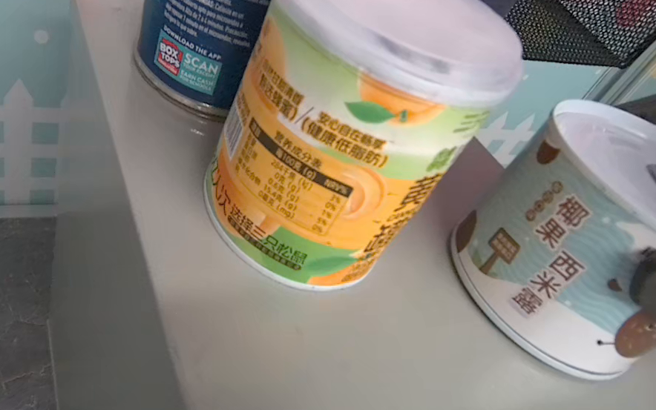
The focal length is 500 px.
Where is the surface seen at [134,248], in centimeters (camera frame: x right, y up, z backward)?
(-6.9, -1.5, -16.7)

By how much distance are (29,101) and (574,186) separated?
1.641 ft

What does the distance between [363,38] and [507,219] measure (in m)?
0.102

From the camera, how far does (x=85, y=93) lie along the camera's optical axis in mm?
230

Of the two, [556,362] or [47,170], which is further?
[47,170]

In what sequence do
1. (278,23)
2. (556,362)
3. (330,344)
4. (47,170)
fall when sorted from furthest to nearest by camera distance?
1. (47,170)
2. (556,362)
3. (330,344)
4. (278,23)

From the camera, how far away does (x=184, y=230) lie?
0.174 m

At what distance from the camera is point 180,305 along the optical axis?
0.154 m

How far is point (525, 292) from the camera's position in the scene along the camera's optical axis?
0.200 meters

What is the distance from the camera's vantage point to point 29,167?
527 mm

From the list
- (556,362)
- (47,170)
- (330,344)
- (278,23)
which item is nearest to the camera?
(278,23)

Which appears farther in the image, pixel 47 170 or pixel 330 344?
pixel 47 170

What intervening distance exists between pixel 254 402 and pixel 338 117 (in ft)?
0.259

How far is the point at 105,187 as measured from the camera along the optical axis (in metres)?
0.202

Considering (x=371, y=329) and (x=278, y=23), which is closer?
(x=278, y=23)

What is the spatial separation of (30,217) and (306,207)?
1.689 ft

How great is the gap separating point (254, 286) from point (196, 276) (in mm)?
21

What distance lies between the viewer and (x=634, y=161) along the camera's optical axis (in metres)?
0.195

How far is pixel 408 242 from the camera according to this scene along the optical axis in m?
0.225

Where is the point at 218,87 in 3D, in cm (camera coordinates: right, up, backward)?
(-4.8, 4.8, -20.9)

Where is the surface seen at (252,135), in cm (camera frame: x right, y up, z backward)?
(-2.4, 2.1, -15.5)

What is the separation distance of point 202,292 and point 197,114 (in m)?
0.089

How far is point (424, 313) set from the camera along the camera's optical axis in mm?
200
